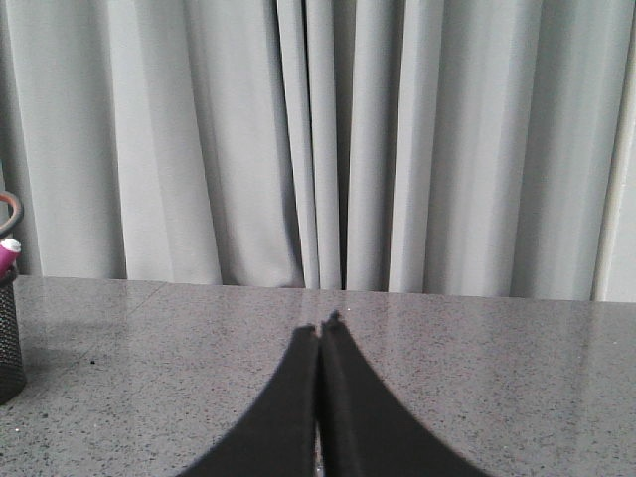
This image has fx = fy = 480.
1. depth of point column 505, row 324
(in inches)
The depth is 22.0 inches.
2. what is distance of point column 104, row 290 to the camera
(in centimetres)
Approximately 62.3 centimetres.
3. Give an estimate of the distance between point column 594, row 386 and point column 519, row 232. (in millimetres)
It comes to 263 millimetres.
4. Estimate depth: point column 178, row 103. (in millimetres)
It's roughly 612 millimetres from the lens.
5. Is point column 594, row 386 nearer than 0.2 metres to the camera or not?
no
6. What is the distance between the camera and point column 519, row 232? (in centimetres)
About 65.8 centimetres.
